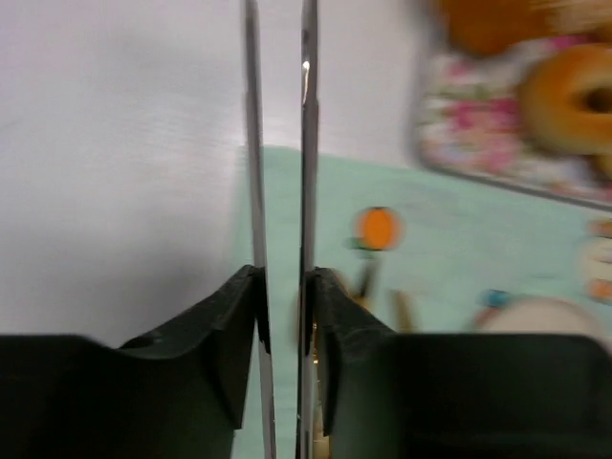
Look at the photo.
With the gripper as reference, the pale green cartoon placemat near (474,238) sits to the right.
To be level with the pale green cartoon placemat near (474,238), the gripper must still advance twelve centimetres.
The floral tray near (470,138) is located twenty-five centimetres from the end effector's fingertips.
